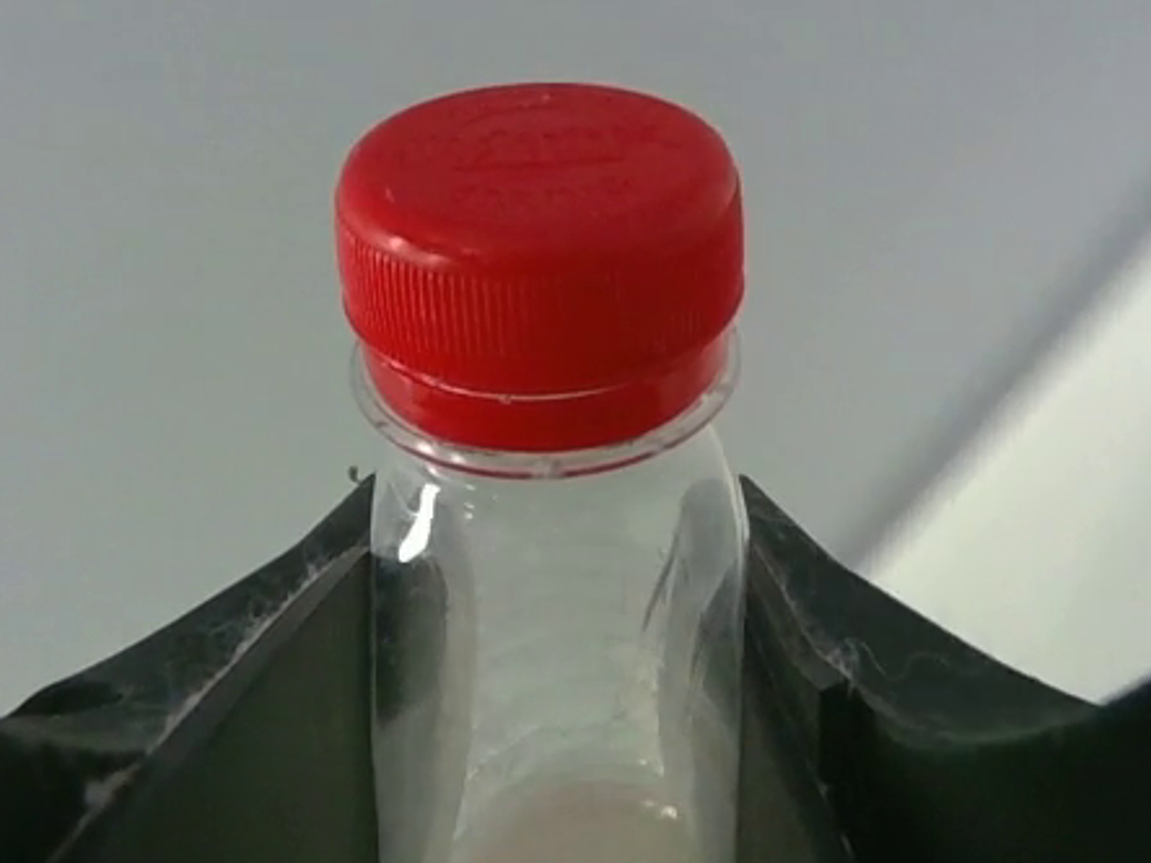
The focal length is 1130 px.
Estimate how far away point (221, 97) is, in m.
0.27
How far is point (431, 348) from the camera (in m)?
0.09
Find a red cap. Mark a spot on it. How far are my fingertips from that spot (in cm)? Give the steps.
Where the fingertips would meet: pixel (567, 489), depth ≈ 14.9 cm
Red cap: pixel (540, 208), depth ≈ 8.9 cm
Ahead = object depth − fingertip depth = 8.9 − 14.9 = -6.0 cm
Right of the fingertips ≈ -0.1 cm
Down from the fingertips ≈ -2.9 cm
Straight-line distance = √(ahead² + right² + down²) = √((-6.0)² + (-0.1)² + (-2.9)²) = 6.7 cm
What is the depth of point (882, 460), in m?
0.39
